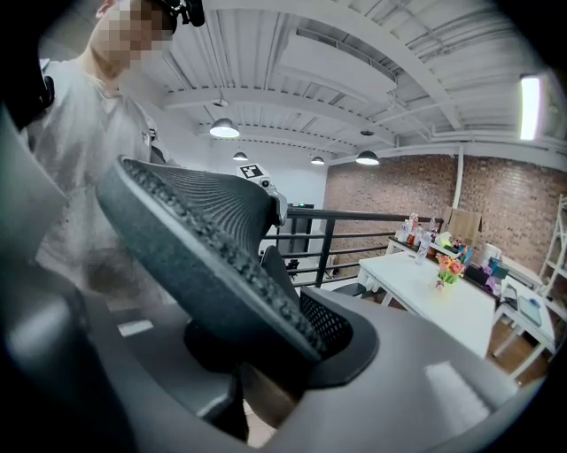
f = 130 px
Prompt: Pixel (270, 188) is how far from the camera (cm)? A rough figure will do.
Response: Around 34 cm.

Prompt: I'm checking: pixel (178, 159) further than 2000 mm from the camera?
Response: Yes.

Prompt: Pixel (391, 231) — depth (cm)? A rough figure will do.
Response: Around 313 cm.

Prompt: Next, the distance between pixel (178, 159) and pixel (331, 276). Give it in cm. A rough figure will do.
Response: Around 705 cm.

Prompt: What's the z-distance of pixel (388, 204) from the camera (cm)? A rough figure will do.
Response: Around 324 cm.

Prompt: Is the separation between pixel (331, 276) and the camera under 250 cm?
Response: No.

